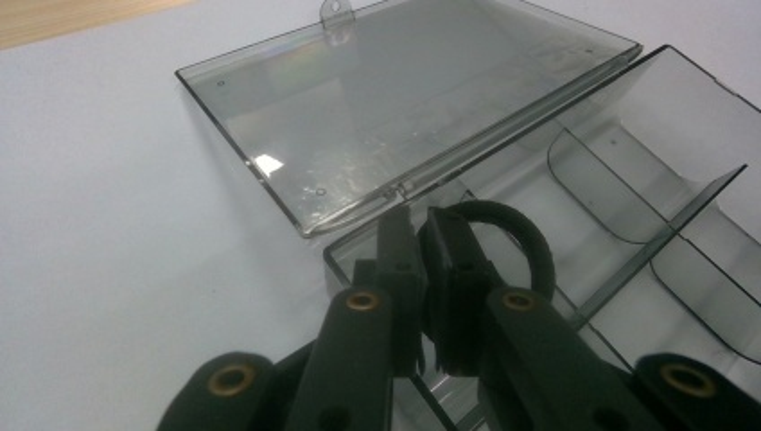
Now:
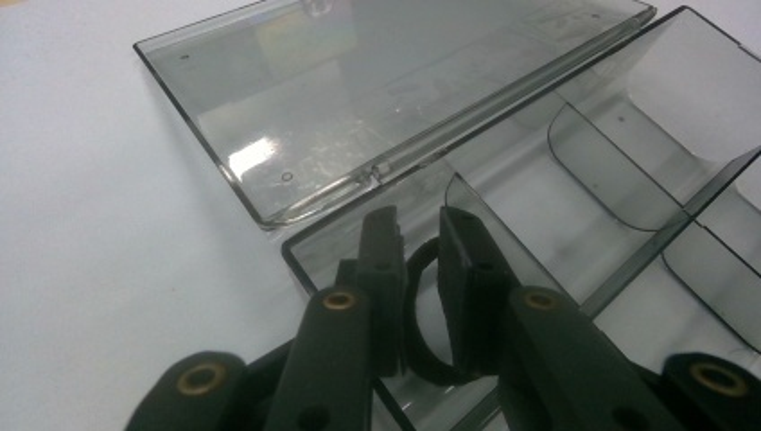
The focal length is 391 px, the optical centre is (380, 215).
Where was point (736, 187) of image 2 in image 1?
[718, 205]
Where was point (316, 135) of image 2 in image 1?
[340, 154]
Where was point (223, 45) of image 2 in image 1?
[254, 72]
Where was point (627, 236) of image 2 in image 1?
[619, 248]
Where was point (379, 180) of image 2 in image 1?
[404, 196]
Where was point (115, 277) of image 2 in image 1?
[163, 279]
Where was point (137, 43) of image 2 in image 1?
[178, 70]
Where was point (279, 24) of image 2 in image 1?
[304, 53]
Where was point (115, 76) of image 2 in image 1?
[158, 99]
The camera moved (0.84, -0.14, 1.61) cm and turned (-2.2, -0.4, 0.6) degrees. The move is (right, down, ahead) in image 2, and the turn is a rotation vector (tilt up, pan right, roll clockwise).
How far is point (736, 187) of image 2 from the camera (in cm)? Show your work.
In image 1: (718, 205)
Lens distortion: small
Without the rotation = (718, 205) rotated by (2.2, 0.4, -0.6) degrees = (723, 186)
Disparity in x = 723 - 736 = -13 px
Pixels from centre = 723 - 380 = 343 px
Depth = (focal length * move right - pixels from centre * move ahead) / disparity = (391 * 0.84 - 343 * 1.61) / (-13) = (328.44 - 552.23) / (-13) = -223.79 / (-13) = 17.2 cm
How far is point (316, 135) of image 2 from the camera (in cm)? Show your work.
In image 1: (340, 154)
Lens distortion: small
Without the rotation = (340, 154) rotated by (2.2, 0.4, -0.6) degrees = (342, 139)
Disparity in x = 342 - 316 = 26 px
Pixels from centre = 342 - 380 = -38 px
Depth = (focal length * move right - pixels from centre * move ahead) / disparity = (391 * 0.84 - (-38) * 1.61) / 26 = (328.44 - (-61.18)) / 26 = 389.62 / 26 = 15.0 cm
